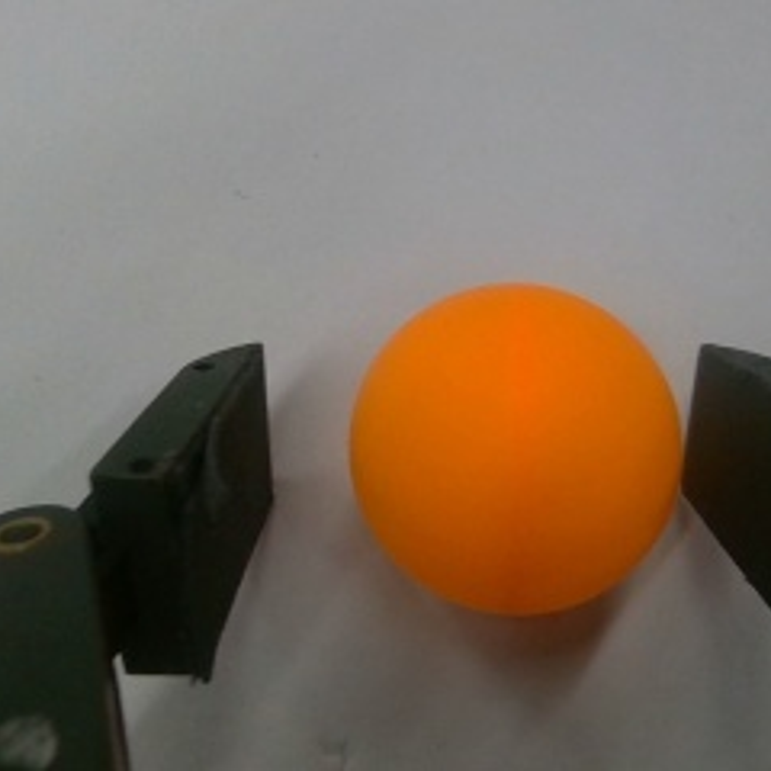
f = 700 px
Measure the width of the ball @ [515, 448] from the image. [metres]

0.038 m

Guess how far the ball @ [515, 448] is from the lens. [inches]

2.8 in

